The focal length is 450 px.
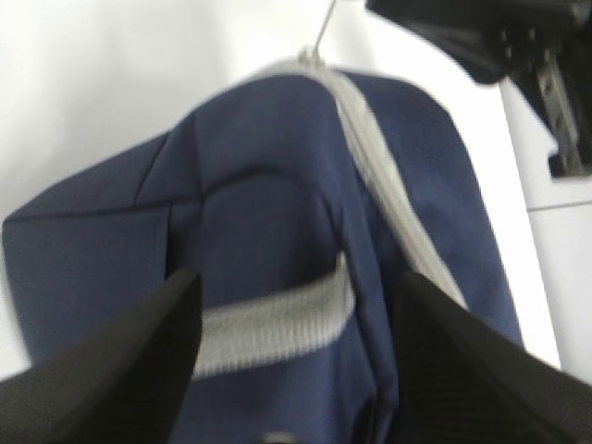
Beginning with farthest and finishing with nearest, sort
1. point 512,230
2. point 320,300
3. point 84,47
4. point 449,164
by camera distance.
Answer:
point 512,230 → point 84,47 → point 449,164 → point 320,300

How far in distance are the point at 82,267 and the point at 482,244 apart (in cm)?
18.4

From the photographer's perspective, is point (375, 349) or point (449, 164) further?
point (449, 164)

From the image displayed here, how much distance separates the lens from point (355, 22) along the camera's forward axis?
0.51 m

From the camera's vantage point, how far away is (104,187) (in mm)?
220

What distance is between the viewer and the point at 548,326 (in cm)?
69.5

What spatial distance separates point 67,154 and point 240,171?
6.83 inches

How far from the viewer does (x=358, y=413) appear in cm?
15.8

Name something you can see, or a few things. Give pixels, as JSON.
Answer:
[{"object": "grey strap handle", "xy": [278, 324]}]

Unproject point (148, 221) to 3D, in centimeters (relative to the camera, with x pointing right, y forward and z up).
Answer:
(-6.3, 19.4, -0.6)

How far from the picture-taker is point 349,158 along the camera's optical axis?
0.547 feet

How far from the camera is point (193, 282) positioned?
0.11 m

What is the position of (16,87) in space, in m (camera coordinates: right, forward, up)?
(-0.169, 0.278, 0.072)

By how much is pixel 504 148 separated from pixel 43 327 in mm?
673

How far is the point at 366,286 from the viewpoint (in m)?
0.15

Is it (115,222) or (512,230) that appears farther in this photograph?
(512,230)

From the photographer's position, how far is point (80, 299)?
21.6cm

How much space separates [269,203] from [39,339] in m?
0.16
